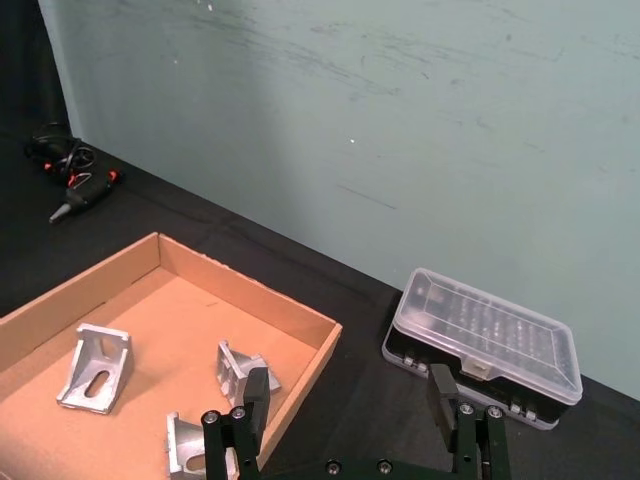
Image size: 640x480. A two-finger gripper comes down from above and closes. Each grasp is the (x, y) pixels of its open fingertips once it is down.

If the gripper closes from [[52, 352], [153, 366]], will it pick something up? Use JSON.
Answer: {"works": true}

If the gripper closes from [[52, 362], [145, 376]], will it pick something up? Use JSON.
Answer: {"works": true}

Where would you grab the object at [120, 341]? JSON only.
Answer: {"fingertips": [[56, 365], [140, 375]]}

